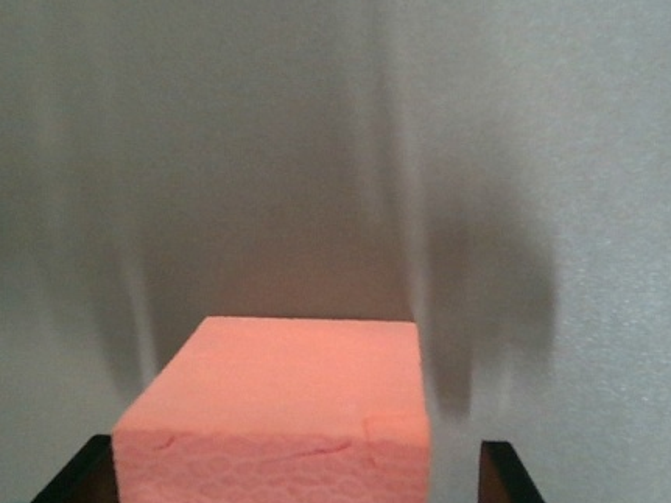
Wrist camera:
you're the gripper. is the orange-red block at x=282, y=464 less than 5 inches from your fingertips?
Yes.

